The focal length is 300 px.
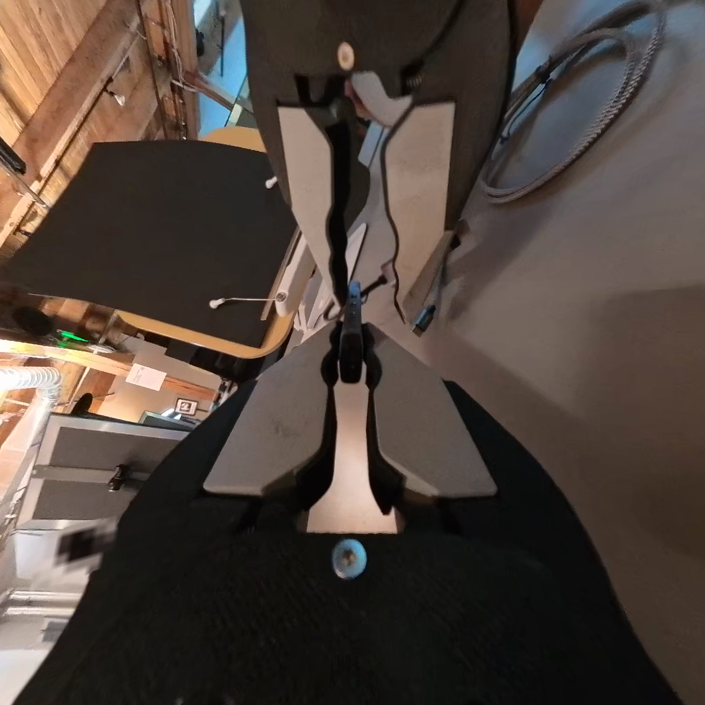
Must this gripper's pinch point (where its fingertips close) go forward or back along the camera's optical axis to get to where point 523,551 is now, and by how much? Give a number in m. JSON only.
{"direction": "back", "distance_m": 0.098}

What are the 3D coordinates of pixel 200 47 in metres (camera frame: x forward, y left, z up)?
(4.931, 2.531, 5.077)

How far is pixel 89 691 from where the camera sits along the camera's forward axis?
3.8 cm

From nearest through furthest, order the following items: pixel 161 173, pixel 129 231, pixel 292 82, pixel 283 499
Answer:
pixel 283 499 < pixel 292 82 < pixel 129 231 < pixel 161 173

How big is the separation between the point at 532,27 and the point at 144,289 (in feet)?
1.598

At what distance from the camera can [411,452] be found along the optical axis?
2.84 inches

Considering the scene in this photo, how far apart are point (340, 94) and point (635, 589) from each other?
19.7cm

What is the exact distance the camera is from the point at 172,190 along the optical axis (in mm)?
436

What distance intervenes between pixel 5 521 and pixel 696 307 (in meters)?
6.960

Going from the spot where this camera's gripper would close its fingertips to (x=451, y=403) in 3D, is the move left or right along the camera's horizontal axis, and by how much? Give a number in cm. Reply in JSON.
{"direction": "right", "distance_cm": 2.9}

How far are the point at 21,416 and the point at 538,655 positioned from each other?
6.356 metres

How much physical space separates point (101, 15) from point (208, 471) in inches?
231.56

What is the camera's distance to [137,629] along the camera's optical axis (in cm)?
4.2

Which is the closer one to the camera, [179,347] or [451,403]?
[451,403]

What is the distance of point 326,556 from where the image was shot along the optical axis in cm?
5.0

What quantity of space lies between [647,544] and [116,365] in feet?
17.572

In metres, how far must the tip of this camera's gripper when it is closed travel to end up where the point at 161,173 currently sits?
0.491

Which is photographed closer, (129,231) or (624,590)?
(624,590)

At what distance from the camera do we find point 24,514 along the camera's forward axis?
60.7 cm

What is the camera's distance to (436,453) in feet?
0.236

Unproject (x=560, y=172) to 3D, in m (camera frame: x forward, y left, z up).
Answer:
(0.169, -0.119, 0.103)

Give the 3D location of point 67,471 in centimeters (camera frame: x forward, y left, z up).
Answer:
(62.9, 60.7, -25.3)

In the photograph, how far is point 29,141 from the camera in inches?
121.09

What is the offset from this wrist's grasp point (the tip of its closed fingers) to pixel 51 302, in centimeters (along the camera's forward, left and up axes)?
(452.4, 475.1, 77.7)

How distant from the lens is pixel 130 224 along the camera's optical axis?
42.8cm

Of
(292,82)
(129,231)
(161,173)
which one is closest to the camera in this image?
(292,82)

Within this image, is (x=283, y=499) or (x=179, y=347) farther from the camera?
(x=179, y=347)
